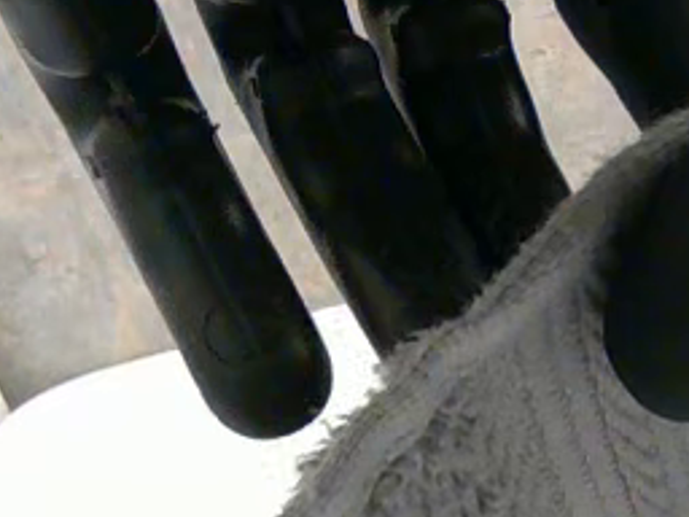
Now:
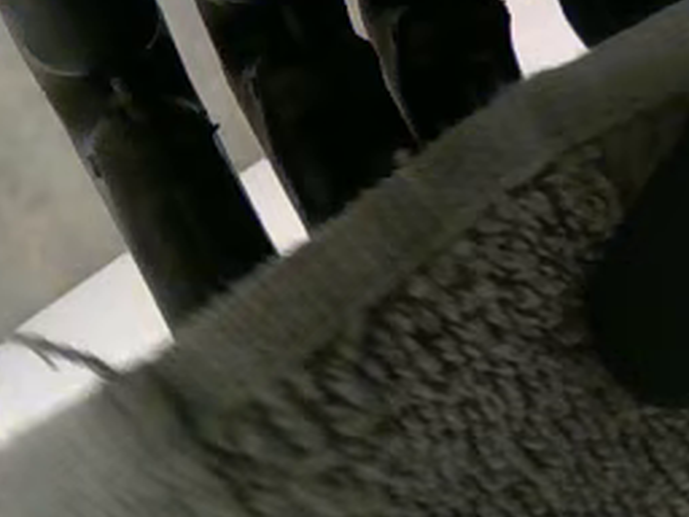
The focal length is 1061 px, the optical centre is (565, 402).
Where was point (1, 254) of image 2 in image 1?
[92, 303]
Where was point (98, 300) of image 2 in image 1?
[165, 378]
